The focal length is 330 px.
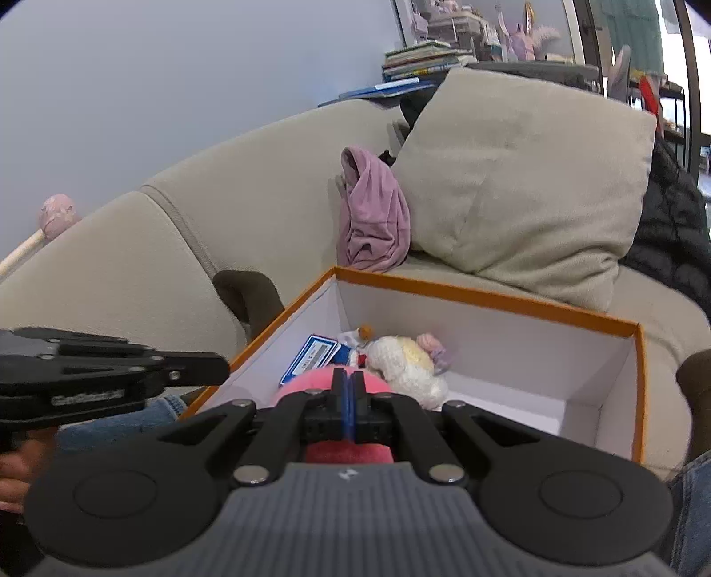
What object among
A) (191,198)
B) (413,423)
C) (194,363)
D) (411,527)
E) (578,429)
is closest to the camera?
(411,527)

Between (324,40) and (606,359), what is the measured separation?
1059mm

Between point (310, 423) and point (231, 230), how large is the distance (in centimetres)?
42.6

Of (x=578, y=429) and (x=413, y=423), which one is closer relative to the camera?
(x=413, y=423)

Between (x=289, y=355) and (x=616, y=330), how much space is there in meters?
0.29

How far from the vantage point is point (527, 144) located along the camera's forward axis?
422 mm

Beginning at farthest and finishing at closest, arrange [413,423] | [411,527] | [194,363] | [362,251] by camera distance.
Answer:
[362,251] > [194,363] > [413,423] > [411,527]

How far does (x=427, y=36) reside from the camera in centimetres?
107.8

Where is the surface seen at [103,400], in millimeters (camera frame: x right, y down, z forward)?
(-99, 41, 104)

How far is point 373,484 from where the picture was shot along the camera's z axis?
0.167 ft

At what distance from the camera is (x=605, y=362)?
21.9 cm

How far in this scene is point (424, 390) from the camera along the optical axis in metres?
0.27

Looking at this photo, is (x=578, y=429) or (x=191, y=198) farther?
(x=191, y=198)

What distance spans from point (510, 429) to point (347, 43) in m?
1.18

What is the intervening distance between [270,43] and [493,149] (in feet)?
2.13

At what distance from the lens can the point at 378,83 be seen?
3.345ft

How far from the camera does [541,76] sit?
2.512 ft

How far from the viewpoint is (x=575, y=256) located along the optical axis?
0.36 meters

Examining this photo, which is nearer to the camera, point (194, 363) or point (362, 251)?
point (194, 363)

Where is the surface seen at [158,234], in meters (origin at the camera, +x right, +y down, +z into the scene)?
(-0.262, -0.088, 0.400)

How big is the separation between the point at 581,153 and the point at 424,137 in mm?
276

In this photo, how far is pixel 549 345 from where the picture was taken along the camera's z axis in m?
0.25

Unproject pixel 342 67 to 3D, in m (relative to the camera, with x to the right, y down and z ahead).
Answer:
(-0.022, -0.736, 0.880)
